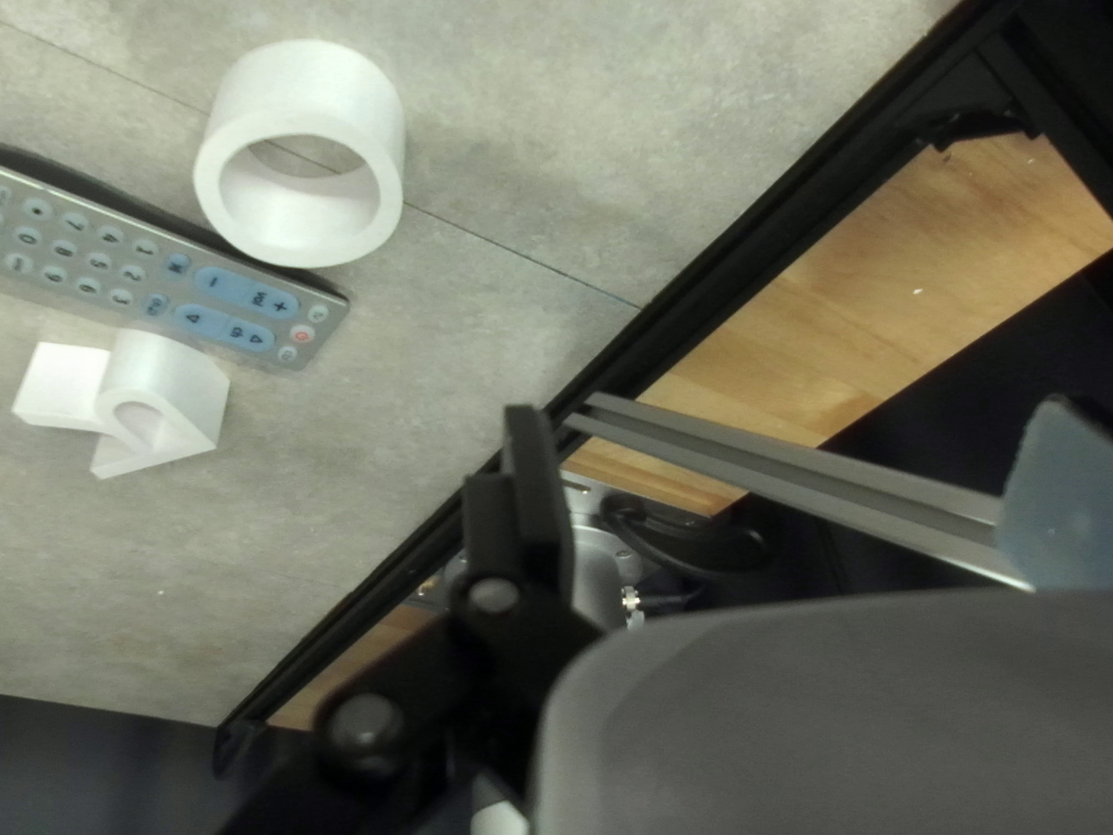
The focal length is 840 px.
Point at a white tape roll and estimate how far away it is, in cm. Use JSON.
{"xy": [300, 88], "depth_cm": 25.3}
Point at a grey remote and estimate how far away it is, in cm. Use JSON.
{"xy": [13, 214], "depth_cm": 28.9}
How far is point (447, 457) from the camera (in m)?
0.456
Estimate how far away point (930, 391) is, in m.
0.412
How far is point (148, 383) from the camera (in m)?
0.348
